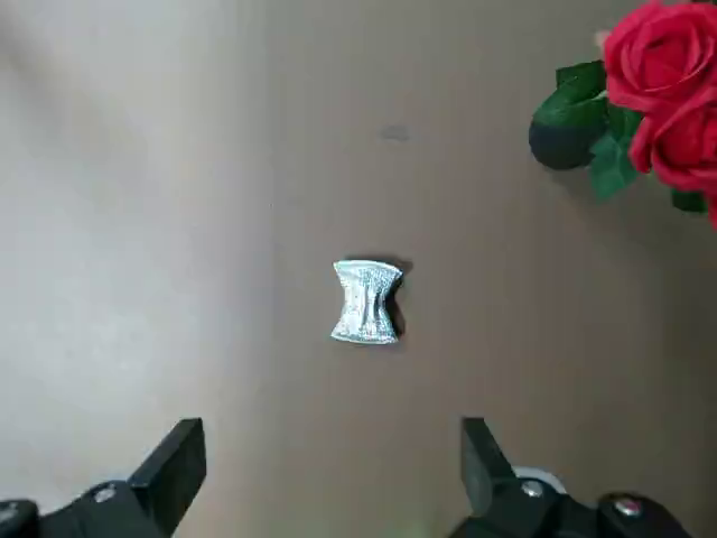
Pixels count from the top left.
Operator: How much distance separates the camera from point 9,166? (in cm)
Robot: Around 61.2 cm.
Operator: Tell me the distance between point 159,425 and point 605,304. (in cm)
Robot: They're about 68.2 cm apart.
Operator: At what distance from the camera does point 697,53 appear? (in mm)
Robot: Depth: 234 mm.
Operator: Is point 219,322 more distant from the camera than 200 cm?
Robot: no
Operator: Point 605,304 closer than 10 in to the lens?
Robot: no
